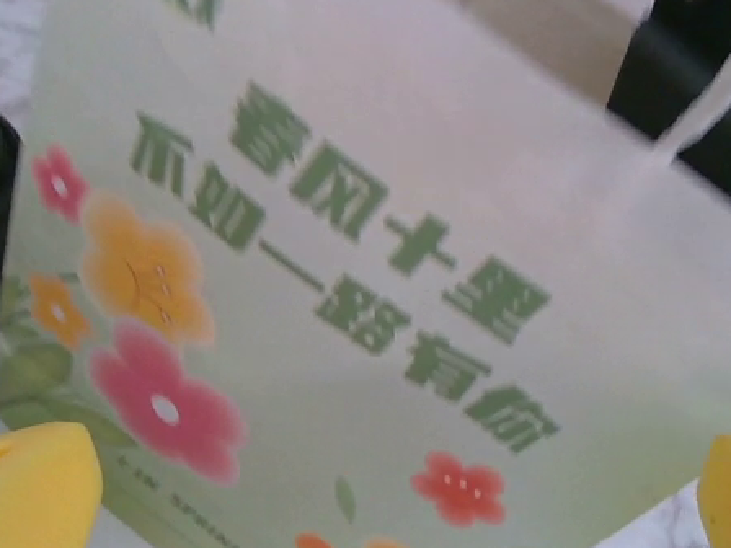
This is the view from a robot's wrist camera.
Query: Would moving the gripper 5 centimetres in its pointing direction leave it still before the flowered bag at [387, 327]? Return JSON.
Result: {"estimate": true}
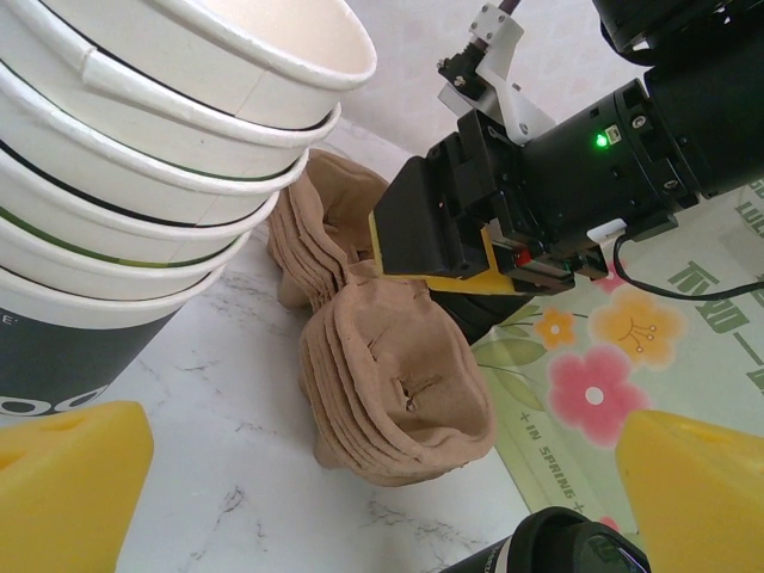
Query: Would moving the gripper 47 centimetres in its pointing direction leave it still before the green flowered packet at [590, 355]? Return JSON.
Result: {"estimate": false}
